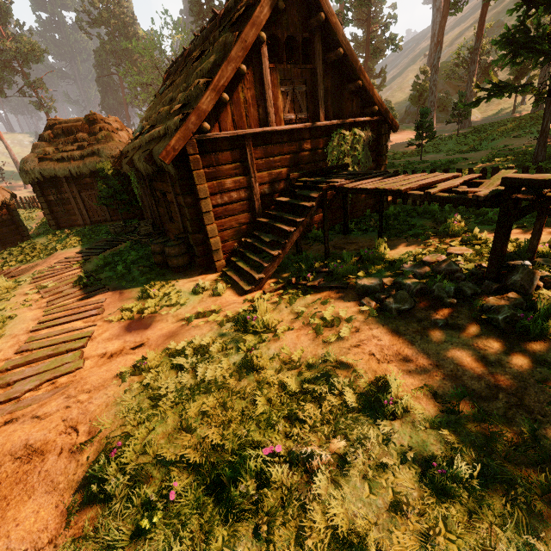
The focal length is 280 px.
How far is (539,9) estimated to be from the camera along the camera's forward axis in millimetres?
8938

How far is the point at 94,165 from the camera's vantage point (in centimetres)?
1656

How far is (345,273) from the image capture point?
6.12 meters

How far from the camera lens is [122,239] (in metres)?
13.4

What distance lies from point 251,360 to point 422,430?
7.91 feet

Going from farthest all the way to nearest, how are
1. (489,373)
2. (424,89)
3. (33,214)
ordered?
1. (424,89)
2. (33,214)
3. (489,373)

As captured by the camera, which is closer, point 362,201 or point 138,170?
point 362,201

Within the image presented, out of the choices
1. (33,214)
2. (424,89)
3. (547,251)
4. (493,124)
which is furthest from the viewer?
(424,89)

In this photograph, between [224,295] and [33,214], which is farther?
[33,214]

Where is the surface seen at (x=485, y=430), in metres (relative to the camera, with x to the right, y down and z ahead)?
(2.21, 1.63, 2.90)

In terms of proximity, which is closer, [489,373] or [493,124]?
[489,373]

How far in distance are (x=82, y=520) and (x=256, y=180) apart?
26.0 ft

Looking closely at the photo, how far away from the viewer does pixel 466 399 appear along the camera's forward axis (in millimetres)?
3221

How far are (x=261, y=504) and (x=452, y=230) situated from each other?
818 cm

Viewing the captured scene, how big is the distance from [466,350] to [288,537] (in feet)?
10.2

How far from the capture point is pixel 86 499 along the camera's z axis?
2.84m

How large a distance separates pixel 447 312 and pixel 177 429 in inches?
168

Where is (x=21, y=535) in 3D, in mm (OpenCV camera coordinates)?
(-2445, 2503, 2656)

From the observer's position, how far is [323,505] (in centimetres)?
258

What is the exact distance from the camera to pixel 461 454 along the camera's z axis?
2.77 meters

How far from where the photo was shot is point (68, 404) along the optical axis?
3.93m

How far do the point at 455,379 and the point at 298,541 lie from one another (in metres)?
2.52

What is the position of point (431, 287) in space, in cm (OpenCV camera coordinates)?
(276, 21, 487)
